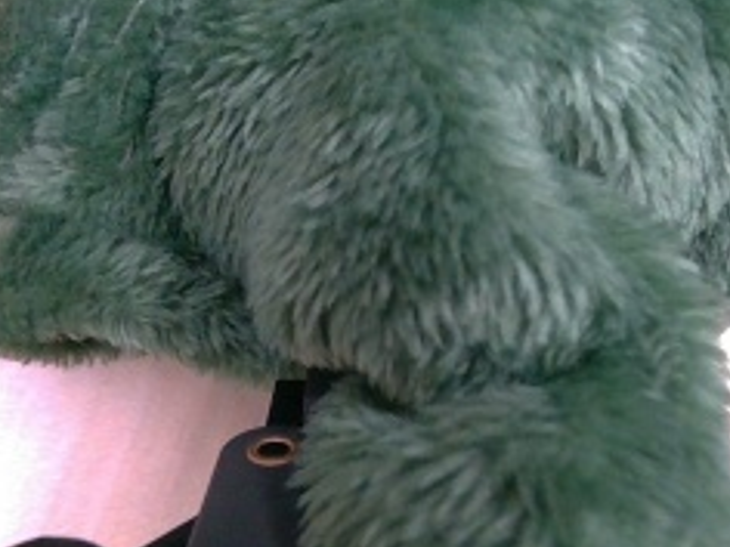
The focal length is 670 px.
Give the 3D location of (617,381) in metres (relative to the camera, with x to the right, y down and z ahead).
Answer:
(0.025, 0.011, 0.065)

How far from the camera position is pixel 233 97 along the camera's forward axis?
0.08 metres

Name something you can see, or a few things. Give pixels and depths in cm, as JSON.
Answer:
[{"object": "green plush toy", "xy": [412, 242], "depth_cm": 6.9}]

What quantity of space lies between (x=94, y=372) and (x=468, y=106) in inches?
4.70

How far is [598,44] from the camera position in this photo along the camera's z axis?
0.07 meters

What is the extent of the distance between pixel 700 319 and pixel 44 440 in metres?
0.14

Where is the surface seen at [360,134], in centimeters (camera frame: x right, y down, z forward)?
(0.0, -1.5, 7.1)

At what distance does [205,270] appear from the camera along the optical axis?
8.8 centimetres

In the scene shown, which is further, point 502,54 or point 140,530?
point 140,530

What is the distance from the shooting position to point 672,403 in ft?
0.21

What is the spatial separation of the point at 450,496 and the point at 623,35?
0.177ft

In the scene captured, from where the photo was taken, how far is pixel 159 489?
0.15 m

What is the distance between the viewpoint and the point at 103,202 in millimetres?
88

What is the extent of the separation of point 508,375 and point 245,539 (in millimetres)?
31

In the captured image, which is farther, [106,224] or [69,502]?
[69,502]

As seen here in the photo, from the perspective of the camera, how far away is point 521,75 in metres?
0.07

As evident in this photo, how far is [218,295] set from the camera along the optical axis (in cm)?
8.8

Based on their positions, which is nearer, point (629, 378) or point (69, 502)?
point (629, 378)
